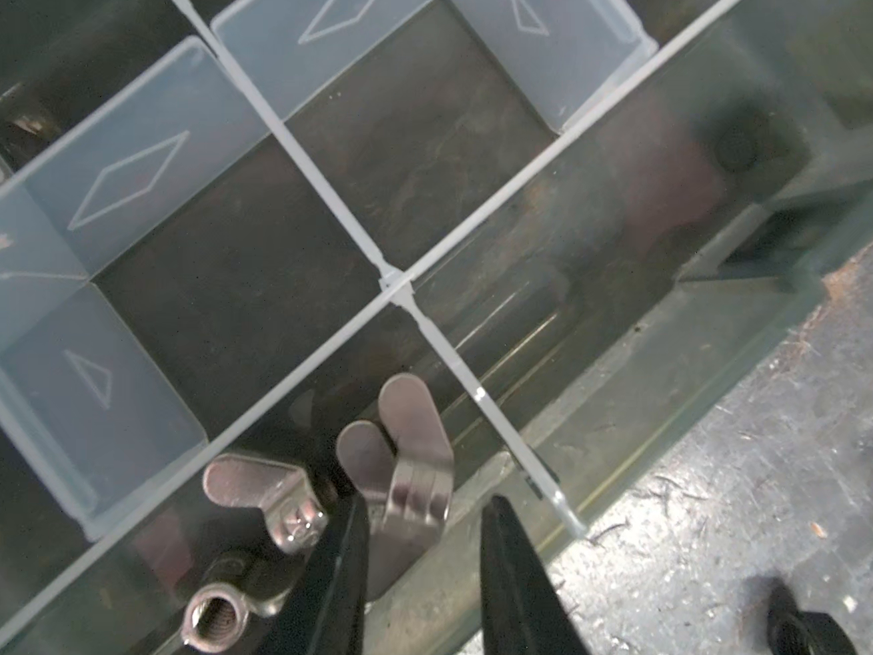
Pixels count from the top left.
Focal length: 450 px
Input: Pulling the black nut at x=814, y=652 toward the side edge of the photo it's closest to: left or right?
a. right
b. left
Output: a
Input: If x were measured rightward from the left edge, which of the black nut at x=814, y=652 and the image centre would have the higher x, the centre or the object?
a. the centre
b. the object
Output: b
